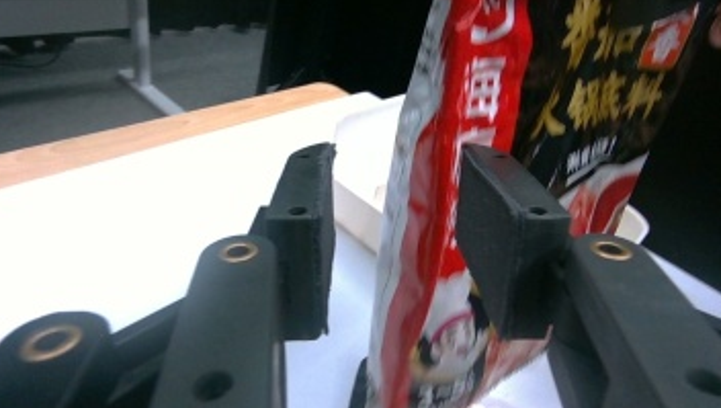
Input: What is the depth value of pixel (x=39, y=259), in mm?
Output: 298
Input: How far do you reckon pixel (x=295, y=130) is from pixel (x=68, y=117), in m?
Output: 1.412
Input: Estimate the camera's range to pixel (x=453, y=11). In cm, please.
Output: 10.6
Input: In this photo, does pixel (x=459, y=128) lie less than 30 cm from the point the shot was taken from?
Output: Yes
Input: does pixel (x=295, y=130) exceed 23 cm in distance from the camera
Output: Yes
